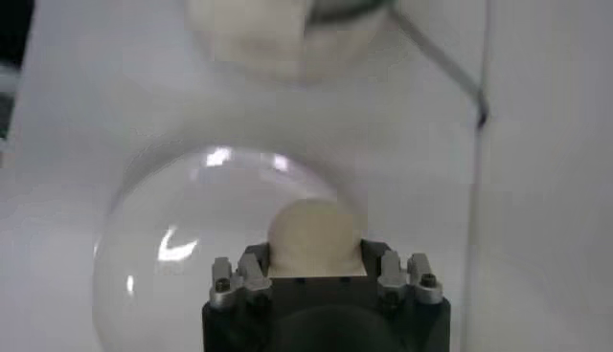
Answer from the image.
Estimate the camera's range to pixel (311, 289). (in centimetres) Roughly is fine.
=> Around 15 centimeters.
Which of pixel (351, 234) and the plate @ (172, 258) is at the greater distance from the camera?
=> The plate @ (172, 258).
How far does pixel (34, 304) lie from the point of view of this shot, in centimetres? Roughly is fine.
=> Around 36 centimeters.
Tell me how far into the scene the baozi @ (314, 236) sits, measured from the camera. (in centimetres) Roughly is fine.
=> Around 23 centimeters.
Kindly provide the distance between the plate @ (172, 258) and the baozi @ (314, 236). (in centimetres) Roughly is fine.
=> Around 23 centimeters.
